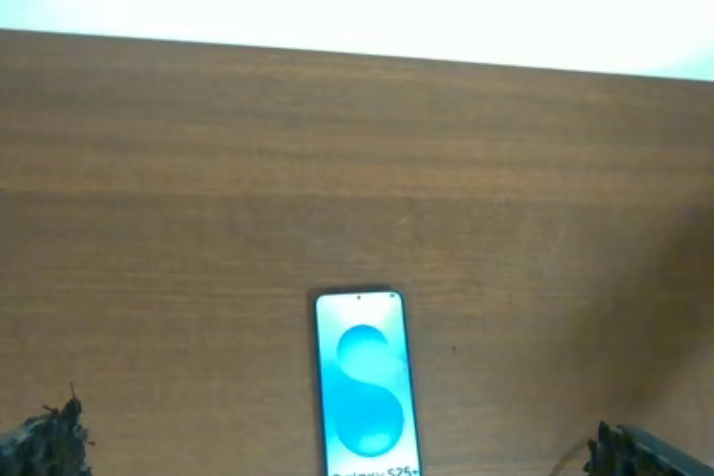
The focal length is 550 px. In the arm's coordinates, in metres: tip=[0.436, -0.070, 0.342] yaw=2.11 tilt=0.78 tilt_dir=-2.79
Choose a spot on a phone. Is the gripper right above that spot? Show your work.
Phone: pixel (366, 378)
Going straight down, the gripper lands at: (264, 435)
Offset right in the picture ≈ 0.078 m
Offset up in the picture ≈ 0.044 m
Picture right, in the arm's axes = (cos(yaw), sin(yaw)) = (cos(2.11), sin(2.11)) = (-0.513, 0.858)
Picture up, in the arm's axes = (-sin(yaw), cos(yaw)) = (-0.858, -0.513)
Move = offset right × picture right + offset up × picture up = 0.078 × (-0.513, 0.858) + 0.044 × (-0.858, -0.513) = (-0.078, 0.044) m
New position = tip + move = (0.436, -0.070) + (-0.078, 0.044) = (0.358, -0.026) m
Distance to move = √((-0.078)² + 0.044²) = 0.090 m
Lined up (within 0.02 m)? 0.090 ≥ 0.02, so no
